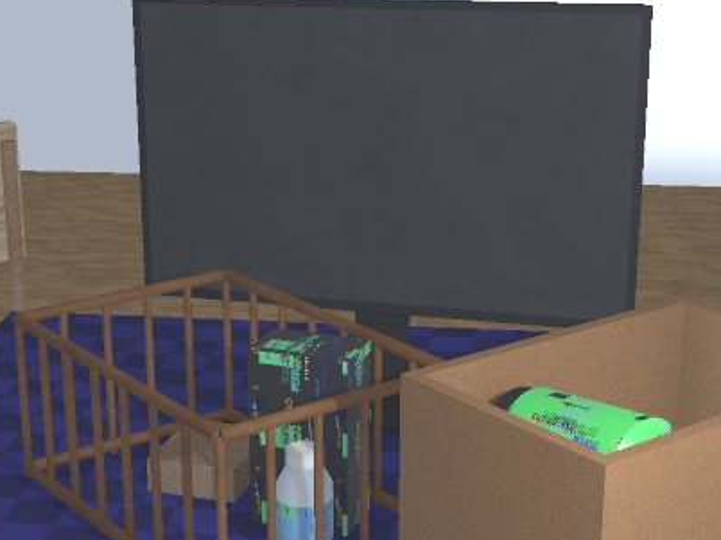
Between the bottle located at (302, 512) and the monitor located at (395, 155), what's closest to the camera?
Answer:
The closer one is the bottle.
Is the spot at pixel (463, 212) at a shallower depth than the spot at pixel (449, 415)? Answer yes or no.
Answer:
no
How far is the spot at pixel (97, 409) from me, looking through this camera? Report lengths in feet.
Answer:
Its depth is about 4.2 ft.
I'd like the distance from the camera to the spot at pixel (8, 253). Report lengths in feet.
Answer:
Estimated at 8.6 ft.
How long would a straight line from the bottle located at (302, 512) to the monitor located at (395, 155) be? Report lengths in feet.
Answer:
Just about 1.5 ft.
